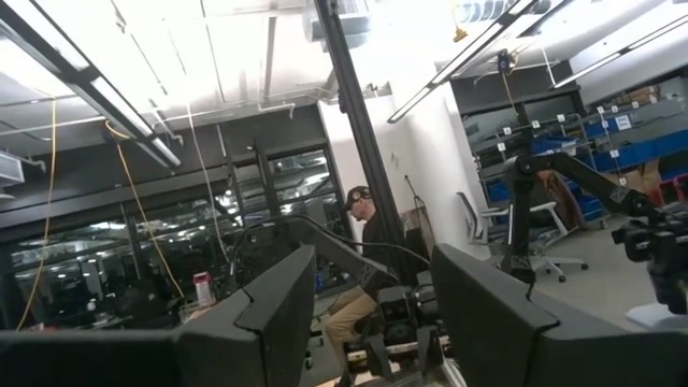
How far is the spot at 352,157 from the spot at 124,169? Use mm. 2820 millimeters.
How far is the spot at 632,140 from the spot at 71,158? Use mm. 7246 millimeters.
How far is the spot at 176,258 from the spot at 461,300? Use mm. 4665 millimeters.
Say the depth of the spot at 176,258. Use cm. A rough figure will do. 420 centimeters.
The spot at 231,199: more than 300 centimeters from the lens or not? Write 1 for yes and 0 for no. 1
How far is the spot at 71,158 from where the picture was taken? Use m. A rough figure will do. 4.12 meters.
